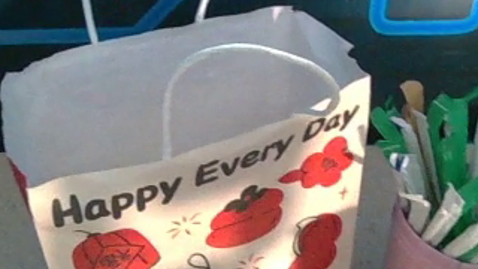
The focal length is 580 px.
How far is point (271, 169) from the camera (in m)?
0.347
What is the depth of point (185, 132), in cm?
43.3
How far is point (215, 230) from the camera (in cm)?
35.8
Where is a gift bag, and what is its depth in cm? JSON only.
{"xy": [187, 157], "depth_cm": 30.0}
